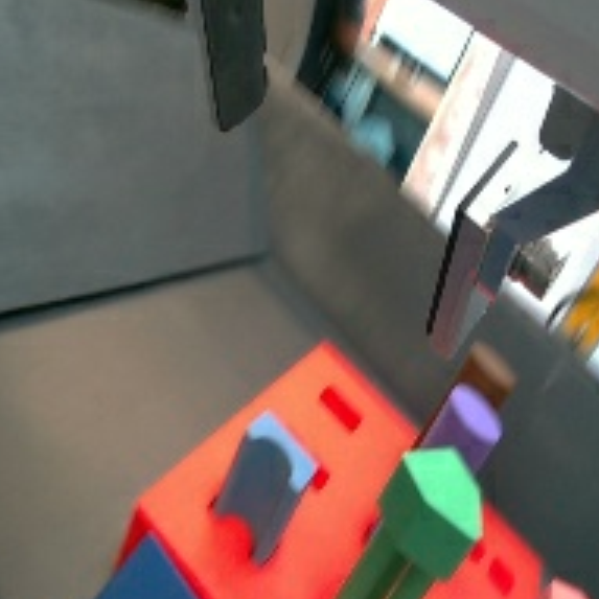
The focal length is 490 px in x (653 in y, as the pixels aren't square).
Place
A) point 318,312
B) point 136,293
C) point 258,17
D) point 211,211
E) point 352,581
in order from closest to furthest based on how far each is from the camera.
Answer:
point 258,17 → point 352,581 → point 136,293 → point 211,211 → point 318,312

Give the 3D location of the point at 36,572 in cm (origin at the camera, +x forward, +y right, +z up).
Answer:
(27.0, -14.4, -11.2)

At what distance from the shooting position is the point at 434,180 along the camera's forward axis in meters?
0.699

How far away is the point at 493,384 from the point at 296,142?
361 millimetres

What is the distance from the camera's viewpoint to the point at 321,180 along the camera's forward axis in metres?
0.591

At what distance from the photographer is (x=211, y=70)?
0.499ft

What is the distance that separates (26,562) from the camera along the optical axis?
10.66 inches

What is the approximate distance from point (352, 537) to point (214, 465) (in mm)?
98

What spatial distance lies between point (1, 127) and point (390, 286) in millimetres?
385

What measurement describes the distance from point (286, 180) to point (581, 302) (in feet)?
1.149

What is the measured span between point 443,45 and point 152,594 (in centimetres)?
186.3

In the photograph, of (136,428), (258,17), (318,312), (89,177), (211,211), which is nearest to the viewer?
(258,17)

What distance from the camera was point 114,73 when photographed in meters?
0.463

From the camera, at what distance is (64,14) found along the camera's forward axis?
429 millimetres

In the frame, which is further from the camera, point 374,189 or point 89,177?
point 374,189

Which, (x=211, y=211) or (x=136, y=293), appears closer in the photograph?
(x=136, y=293)

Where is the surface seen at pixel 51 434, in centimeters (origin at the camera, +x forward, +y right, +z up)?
(32.7, -16.4, -6.7)

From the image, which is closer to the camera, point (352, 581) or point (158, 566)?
point (158, 566)

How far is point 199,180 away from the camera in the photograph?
53.8 cm

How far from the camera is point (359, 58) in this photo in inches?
70.96

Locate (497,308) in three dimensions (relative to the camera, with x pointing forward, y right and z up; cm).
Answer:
(50.3, 20.6, -0.7)

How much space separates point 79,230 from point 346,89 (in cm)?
156.7

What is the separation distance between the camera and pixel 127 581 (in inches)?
7.12
